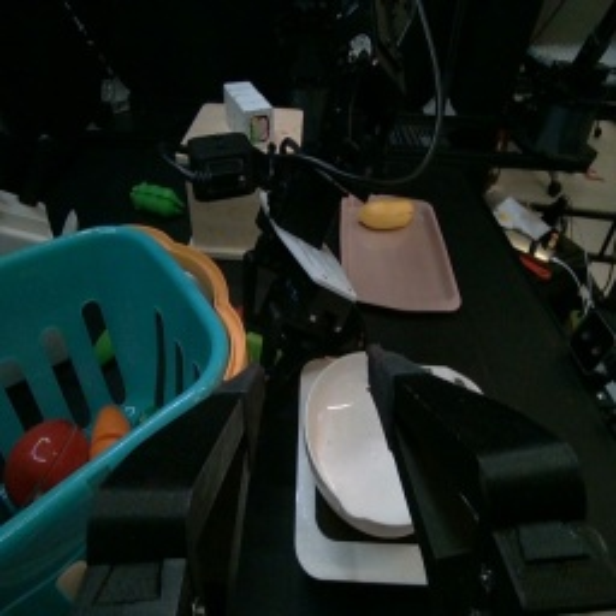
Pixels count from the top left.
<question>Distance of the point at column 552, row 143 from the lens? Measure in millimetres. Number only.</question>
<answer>805</answer>
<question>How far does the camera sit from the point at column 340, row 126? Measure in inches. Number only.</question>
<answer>12.2</answer>
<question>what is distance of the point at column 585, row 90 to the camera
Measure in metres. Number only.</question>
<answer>0.774</answer>
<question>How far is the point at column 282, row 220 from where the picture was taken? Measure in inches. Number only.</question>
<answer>12.7</answer>
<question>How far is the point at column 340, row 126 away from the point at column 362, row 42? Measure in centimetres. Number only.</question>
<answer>4.9</answer>
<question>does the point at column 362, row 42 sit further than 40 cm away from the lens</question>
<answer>no</answer>
